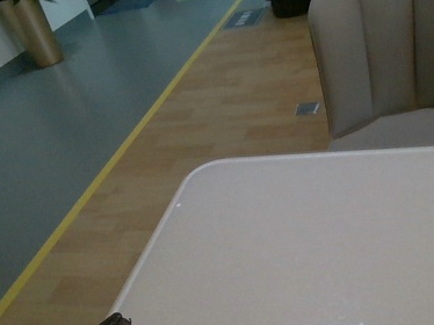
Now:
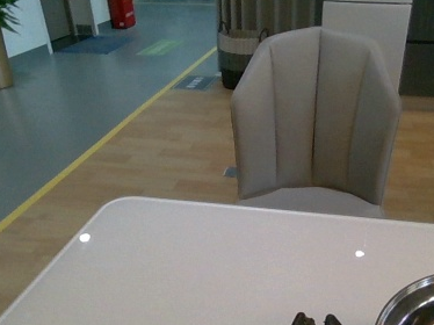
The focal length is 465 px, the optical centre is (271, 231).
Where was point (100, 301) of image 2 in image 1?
[214, 319]
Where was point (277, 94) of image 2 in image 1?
out of view
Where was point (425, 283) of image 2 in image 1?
out of view
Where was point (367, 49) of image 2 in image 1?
out of view
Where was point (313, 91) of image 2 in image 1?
out of view
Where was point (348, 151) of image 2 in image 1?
out of view
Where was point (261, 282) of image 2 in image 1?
out of view
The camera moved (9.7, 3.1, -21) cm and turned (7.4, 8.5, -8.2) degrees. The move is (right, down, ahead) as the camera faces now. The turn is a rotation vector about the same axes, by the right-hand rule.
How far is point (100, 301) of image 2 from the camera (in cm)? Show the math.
Match in image 1: (214, 319)
Lens distortion: small
Without the rotation = (214, 319) rotated by (-7.4, -8.5, 8.2) degrees = (122, 372)
Disparity in y = 372 - 301 = 71 px
Pixels from centre = 372 - 231 = 141 px
Depth = (focal length × move down - pixels from centre × move ahead) / disparity = (465 × 3.1 - 141 × (-21)) / 71 = (1441.5 - (-2961)) / 71 = 4402.5 / 71 = 62.0 cm
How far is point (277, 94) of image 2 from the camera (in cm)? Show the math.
Match in image 1: out of view, so can't triangulate
Depth by eye ≈ 136.2 cm
